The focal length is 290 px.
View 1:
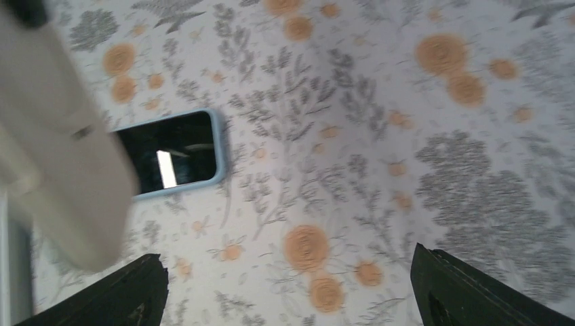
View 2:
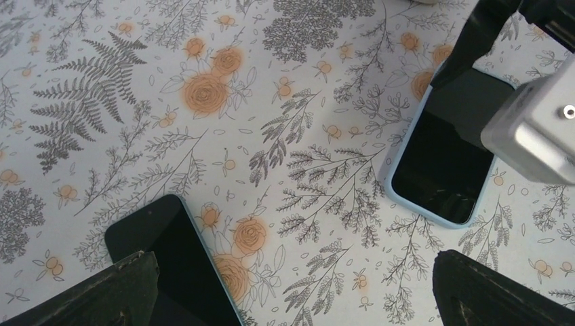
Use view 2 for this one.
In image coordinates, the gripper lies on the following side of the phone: left.
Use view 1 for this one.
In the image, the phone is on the left.
